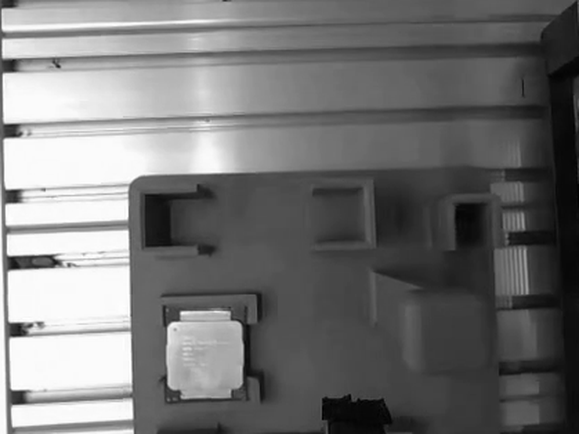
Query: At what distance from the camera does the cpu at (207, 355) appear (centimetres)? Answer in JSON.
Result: {"result_cm": 31.1}
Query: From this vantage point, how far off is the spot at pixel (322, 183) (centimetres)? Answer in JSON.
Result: {"result_cm": 29.3}
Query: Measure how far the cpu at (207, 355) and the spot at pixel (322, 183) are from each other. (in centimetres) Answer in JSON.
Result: {"result_cm": 11.7}
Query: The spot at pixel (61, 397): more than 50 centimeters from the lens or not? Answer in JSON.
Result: {"result": false}
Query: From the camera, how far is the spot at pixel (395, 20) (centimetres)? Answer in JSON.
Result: {"result_cm": 33.7}
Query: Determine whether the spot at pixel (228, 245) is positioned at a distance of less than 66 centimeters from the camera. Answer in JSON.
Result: {"result": true}
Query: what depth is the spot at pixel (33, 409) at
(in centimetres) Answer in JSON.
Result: {"result_cm": 33.3}
